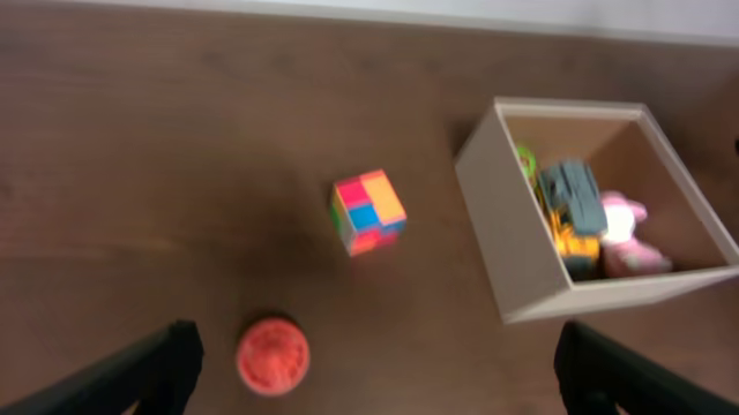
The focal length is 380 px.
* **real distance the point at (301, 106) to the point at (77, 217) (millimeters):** 243
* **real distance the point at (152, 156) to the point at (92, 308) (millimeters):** 150
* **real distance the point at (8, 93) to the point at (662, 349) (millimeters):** 701
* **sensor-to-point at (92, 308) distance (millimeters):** 291
